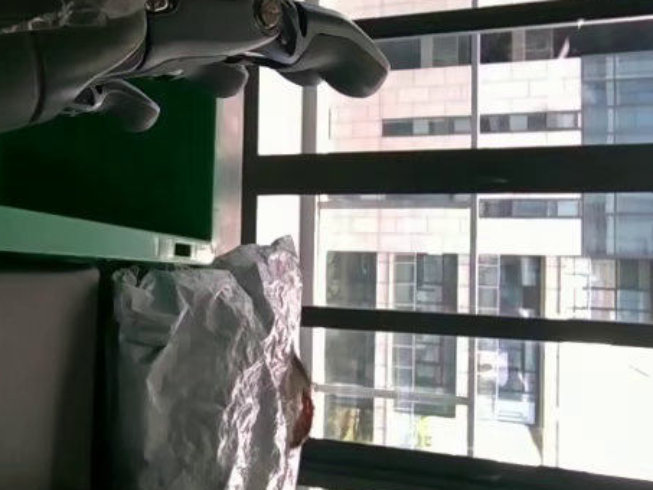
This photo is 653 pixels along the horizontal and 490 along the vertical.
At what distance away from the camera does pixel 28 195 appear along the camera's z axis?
336mm

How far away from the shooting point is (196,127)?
0.343 m

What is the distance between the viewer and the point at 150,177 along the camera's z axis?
0.341 metres

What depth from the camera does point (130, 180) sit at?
1.118 feet

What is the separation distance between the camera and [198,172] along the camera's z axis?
1.126ft

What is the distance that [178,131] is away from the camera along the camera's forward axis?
0.342 m
